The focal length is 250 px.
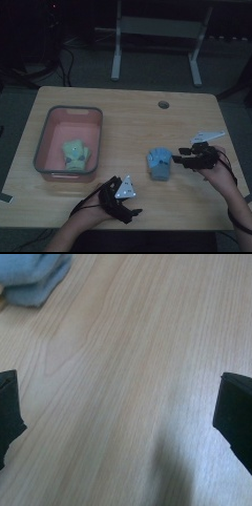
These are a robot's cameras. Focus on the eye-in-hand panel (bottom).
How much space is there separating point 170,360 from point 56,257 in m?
0.101

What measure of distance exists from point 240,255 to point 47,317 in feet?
0.516

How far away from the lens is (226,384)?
9.4 cm

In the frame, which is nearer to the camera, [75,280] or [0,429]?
[0,429]

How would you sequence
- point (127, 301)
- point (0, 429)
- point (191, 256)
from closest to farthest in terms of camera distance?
1. point (0, 429)
2. point (127, 301)
3. point (191, 256)

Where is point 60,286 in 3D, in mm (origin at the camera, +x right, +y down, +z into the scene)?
(-49, -70, 181)

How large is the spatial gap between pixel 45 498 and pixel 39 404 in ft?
0.159

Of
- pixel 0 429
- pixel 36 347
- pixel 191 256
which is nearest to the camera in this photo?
pixel 0 429

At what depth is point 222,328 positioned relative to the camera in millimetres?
169

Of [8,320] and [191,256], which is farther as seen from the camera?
[191,256]

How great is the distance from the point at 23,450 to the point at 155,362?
89 mm

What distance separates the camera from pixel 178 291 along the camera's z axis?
0.183 meters

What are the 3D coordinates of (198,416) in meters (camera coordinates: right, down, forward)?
(0.038, 0.019, 0.138)

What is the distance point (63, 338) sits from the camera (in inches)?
6.21

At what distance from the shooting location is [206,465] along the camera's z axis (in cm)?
12.6

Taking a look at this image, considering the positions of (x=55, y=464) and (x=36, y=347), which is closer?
(x=55, y=464)

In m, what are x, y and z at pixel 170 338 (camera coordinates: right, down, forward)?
(0.028, -0.026, 0.162)

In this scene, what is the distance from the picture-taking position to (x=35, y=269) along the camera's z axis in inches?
5.72

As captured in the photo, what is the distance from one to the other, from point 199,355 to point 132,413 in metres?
0.056

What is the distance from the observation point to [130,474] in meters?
0.122

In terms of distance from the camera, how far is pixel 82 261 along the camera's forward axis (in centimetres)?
19.5

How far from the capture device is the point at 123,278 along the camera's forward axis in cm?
18.7

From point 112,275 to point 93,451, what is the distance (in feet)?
0.432
